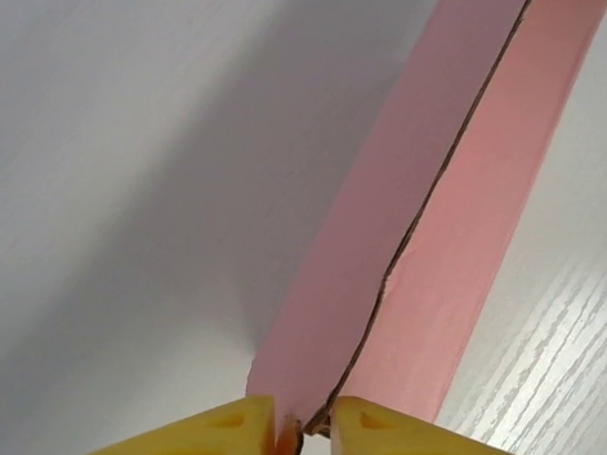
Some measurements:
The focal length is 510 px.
How far is pixel [262, 397] from where the picture was taken? [m]
0.09m

From where this photo was taken, how far away is pixel [61, 387]? [m]
0.21m

At what distance from the camera does pixel [462, 366] appear? [m]
0.22m

